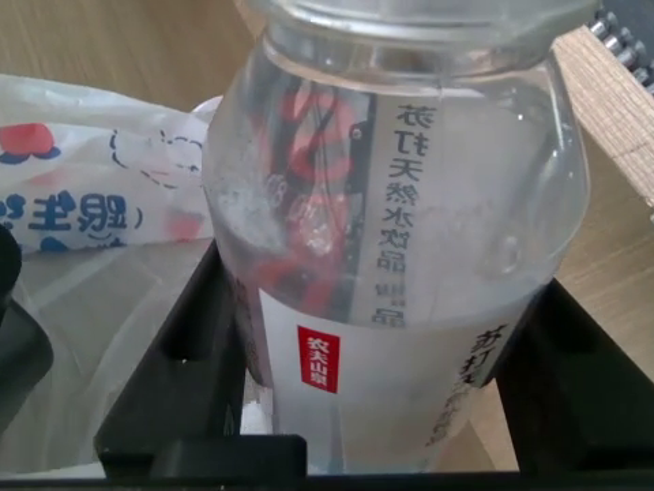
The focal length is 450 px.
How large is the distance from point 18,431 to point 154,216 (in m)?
0.147

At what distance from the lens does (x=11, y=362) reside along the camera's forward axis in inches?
5.66

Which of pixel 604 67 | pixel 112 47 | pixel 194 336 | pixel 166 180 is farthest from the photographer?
pixel 112 47

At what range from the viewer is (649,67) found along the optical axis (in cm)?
167.9

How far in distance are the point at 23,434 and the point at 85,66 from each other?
29.6cm

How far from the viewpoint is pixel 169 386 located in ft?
0.261

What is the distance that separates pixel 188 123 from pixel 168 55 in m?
0.212

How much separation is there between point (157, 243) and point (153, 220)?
0.055 feet

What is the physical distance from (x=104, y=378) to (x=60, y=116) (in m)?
0.143

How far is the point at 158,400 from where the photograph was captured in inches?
3.03

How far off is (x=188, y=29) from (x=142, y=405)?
0.511 m

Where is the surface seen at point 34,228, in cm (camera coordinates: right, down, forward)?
(-16.6, -1.0, 24.6)

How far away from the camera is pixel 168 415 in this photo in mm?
75

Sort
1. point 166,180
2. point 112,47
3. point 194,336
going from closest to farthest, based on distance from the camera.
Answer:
point 194,336 → point 166,180 → point 112,47

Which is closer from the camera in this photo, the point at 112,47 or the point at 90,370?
the point at 90,370

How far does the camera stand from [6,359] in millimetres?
143

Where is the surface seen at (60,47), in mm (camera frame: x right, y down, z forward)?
(-224, -166, 364)

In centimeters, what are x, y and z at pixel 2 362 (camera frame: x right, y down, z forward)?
(-10.6, 3.8, 14.2)

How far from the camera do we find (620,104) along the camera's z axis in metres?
0.195

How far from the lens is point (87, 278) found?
263mm

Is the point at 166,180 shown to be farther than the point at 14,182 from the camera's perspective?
Yes

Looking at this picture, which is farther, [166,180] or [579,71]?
[166,180]

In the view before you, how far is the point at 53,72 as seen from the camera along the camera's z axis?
34.4 cm
